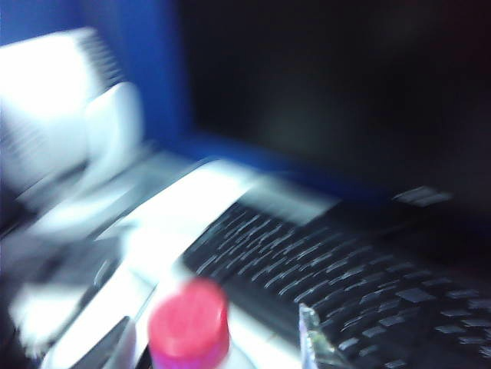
**What is the distance between the camera and the keyboard at pixel (391, 314)? Round it.**
The z-distance from the camera to the keyboard at pixel (391, 314) is 35 cm.

**Please give the three-axis offset from the jaws to the red cap at pixel (188, 328). Round it.**
My fingers reach the red cap at pixel (188, 328) once I move 1 cm left, 3 cm down and 2 cm forward.

**Sideways move to line up with the keyboard at pixel (391, 314), please. Round it.**
The left/right gap between the gripper fingers and the keyboard at pixel (391, 314) measures 15 cm right.

